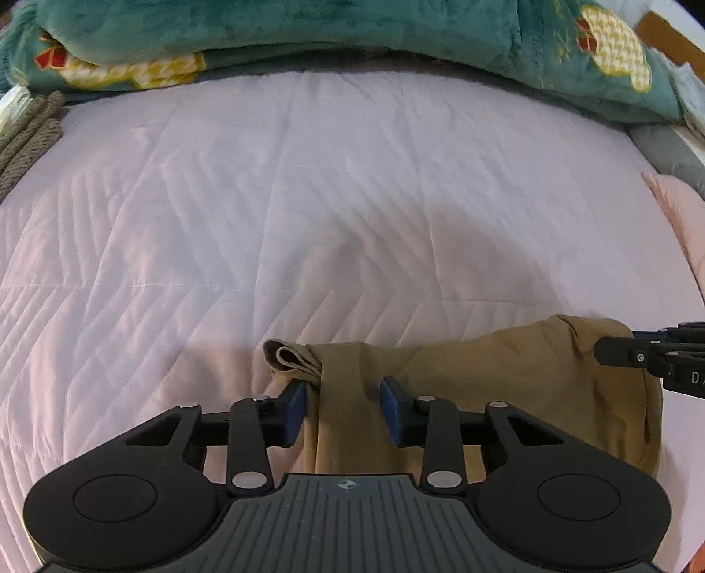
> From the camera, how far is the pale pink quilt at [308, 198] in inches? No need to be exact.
8 inches
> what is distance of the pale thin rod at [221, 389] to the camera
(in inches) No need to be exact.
not in the image
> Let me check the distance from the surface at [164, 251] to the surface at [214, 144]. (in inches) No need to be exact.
4 inches
